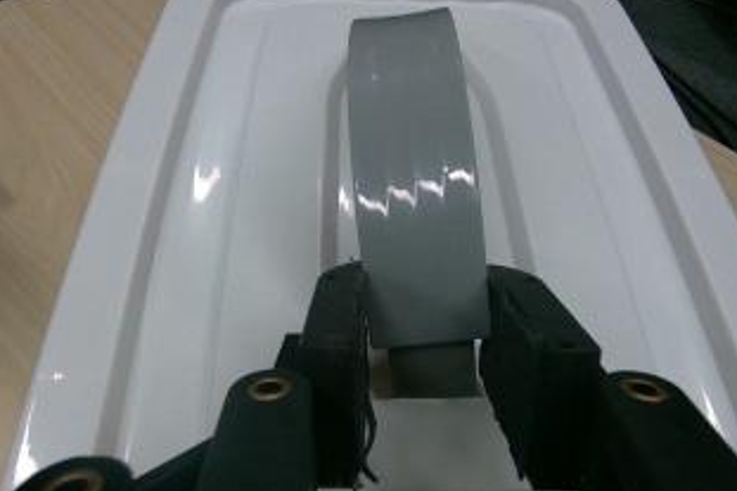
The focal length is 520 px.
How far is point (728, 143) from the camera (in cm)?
127.4
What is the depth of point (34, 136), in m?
0.32
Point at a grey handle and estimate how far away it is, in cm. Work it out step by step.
Location: (413, 167)
Opposite edges: (357, 212), (480, 199)
Span in the image = √((480 − 357)² + (212 − 199)²) = 124 px
Actual span ≈ 2.3 cm
Distance from the camera = focal length × actual span ÷ span in the image = 520 × 2.3 ÷ 124 = 9.6 cm
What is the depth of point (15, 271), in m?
0.27
